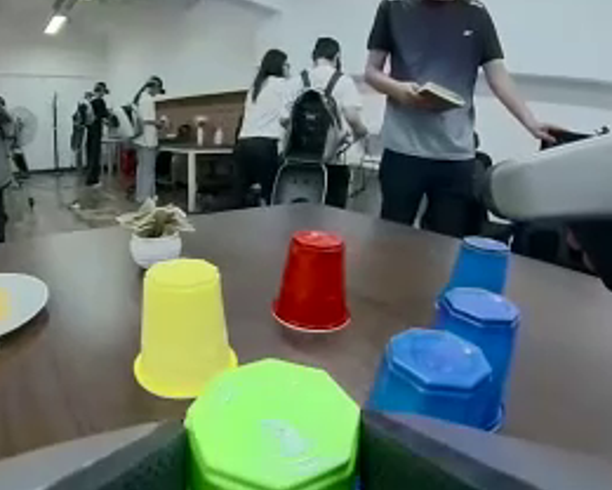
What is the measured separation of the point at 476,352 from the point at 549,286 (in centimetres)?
41.7

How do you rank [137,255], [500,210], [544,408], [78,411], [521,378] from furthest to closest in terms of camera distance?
[137,255], [521,378], [544,408], [78,411], [500,210]

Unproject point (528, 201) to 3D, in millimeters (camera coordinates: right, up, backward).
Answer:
(84, 16, -124)

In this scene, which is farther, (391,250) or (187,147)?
(187,147)

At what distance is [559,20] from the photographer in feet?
5.849

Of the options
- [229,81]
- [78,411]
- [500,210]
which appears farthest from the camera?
[229,81]

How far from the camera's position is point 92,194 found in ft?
14.149

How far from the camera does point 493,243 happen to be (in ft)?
1.170

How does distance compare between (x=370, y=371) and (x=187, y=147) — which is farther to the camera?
(x=187, y=147)

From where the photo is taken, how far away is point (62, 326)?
0.269 meters

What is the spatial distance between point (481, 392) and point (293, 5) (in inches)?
143.94

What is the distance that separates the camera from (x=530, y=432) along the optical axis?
0.206 m

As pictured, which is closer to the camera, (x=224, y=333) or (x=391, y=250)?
(x=224, y=333)

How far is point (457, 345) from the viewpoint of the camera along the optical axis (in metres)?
0.159

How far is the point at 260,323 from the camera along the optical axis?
320 millimetres

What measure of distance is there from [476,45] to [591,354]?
1217 millimetres

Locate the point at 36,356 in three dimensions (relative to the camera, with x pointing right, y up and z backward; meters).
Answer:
(-0.206, -0.089, -0.224)

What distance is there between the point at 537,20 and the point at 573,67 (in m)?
0.377

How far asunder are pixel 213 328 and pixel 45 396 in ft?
0.408

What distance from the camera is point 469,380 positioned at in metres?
0.138

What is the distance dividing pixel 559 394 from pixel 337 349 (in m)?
0.182

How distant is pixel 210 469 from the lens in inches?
3.07

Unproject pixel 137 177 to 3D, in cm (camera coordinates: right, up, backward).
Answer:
(-210.0, 84.5, -409.8)
